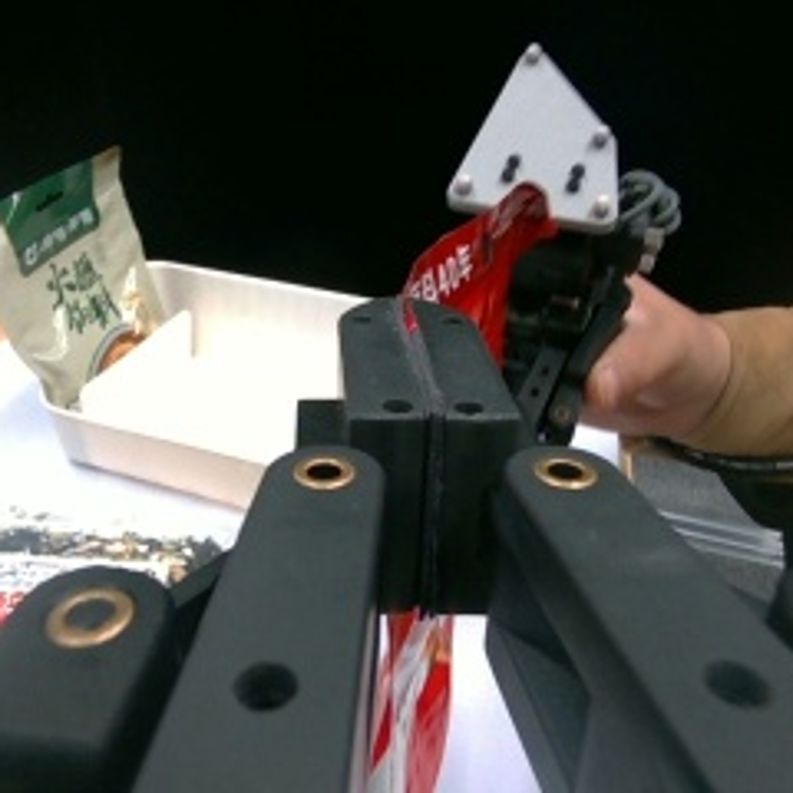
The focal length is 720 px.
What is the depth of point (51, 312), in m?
0.444
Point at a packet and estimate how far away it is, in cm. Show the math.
Pixel: (54, 249)
Opposite edges: (33, 187), (117, 356)
Span in pixels = √((117 - 33)² + (356 - 187)²) = 189 px
Physical span ≈ 11.9 cm
Depth = focal length × physical span / span in pixels = 720 × 11.9 / 189 = 45.3 cm
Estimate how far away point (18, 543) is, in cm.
39.6
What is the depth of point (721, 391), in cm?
34.6
